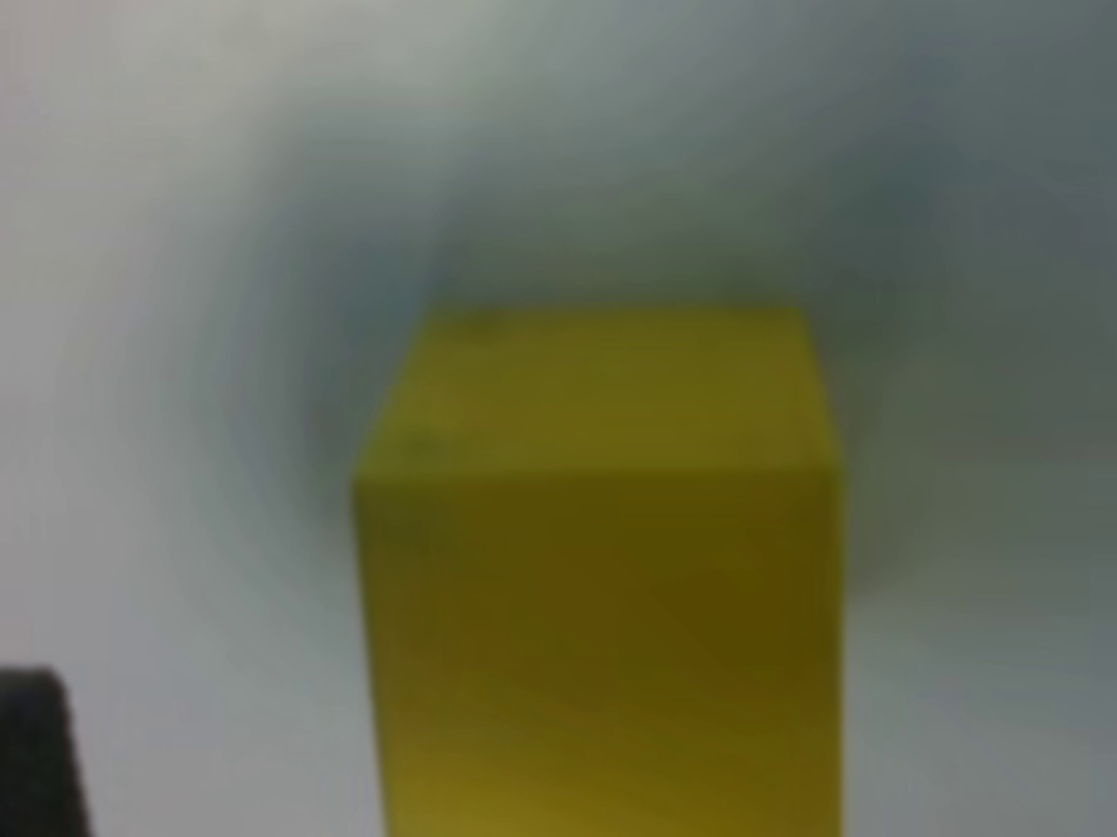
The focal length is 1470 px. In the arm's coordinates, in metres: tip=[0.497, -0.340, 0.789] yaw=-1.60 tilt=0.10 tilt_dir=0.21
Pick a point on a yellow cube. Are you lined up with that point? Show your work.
Yellow cube: pixel (607, 582)
Going straight down, the gripper lands at: (671, 722)
Offset right in the picture ≈ -0.005 m
Offset up in the picture ≈ 0.012 m
Picture right, in the arm's axes = (cos(yaw), sin(yaw)) = (cos(-1.60), sin(-1.60)) = (-0.029, -1.000)
Picture up, in the arm's axes = (-sin(yaw), cos(yaw)) = (1.000, -0.029)
Move = offset right × picture right + offset up × picture up = -0.005 × (-0.029, -1.000) + 0.012 × (1.000, -0.029) = (0.012, 0.005) m
Goal = tip + move = (0.497, -0.340) + (0.012, 0.005) = (0.509, -0.335) m
Length of the move = √(0.012² + 0.005²) = 0.013 m
Lined up (within 0.02 m)? 0.013 < 0.02, so yes
